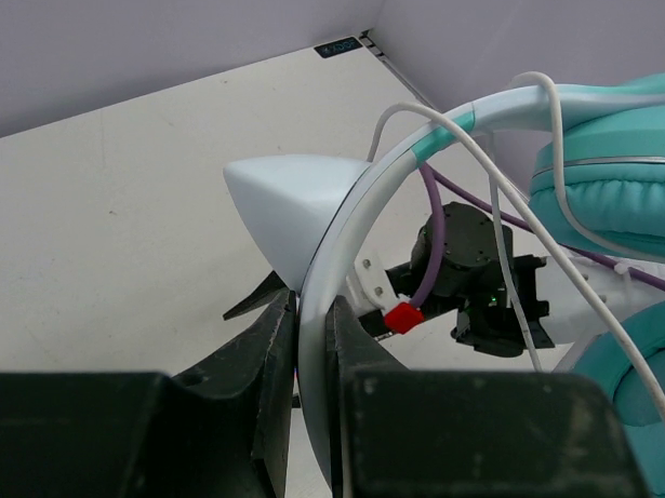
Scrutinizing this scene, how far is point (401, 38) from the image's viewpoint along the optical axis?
0.878 m

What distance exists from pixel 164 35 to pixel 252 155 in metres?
0.206

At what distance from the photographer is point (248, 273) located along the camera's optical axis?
0.556 m

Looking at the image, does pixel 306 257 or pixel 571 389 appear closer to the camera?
pixel 571 389

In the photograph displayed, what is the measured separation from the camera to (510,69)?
2.449 feet

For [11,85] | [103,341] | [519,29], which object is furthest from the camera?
[519,29]

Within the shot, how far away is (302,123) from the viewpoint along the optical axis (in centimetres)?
71.3

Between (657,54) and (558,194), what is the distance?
65.0cm

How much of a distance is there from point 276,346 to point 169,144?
59.4 centimetres

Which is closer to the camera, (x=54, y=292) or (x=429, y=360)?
(x=54, y=292)

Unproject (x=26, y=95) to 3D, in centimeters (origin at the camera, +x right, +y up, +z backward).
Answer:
(-39.7, 19.9, -54.5)

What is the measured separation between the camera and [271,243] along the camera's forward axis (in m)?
0.140

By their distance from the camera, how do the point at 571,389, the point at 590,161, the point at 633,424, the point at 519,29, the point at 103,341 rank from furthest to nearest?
the point at 519,29 → the point at 103,341 → the point at 633,424 → the point at 590,161 → the point at 571,389

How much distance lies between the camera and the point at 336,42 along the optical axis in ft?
2.774

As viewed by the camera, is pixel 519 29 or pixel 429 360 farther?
pixel 519 29

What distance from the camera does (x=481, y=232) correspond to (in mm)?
318

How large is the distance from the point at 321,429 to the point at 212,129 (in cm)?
61.1

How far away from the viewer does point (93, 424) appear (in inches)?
1.27

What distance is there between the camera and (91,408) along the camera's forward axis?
33mm

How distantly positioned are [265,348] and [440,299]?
0.284 metres

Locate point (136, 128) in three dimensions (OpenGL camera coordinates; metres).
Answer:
(-0.285, 0.177, -0.616)

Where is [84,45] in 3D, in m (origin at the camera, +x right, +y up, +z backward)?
(-0.319, 0.262, -0.543)

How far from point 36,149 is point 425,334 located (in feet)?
1.901
